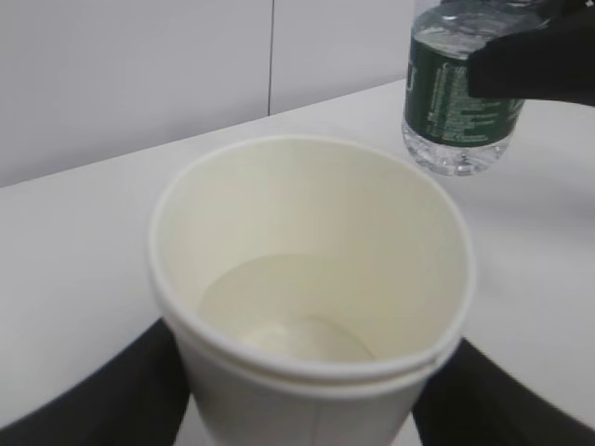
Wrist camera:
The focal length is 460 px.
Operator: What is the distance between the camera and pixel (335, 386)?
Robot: 71 millimetres
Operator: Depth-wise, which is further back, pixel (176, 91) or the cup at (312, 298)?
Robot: pixel (176, 91)
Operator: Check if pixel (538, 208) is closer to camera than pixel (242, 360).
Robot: no
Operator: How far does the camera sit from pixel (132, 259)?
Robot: 255 millimetres
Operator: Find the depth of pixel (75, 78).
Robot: 326 millimetres
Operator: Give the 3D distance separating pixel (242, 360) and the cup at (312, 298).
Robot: 74 millimetres
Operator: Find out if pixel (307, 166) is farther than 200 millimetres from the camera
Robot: no
